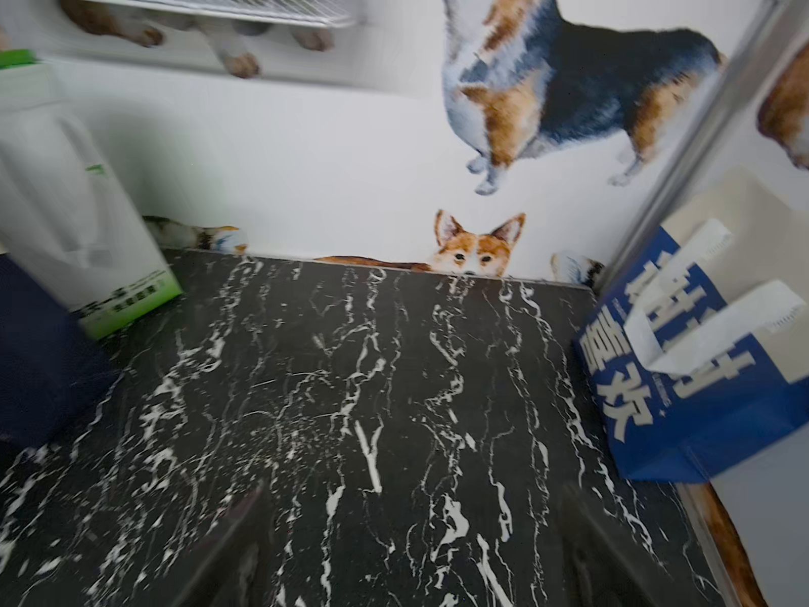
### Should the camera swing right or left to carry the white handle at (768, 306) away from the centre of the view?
left

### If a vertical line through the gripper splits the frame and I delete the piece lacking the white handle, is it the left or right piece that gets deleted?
left

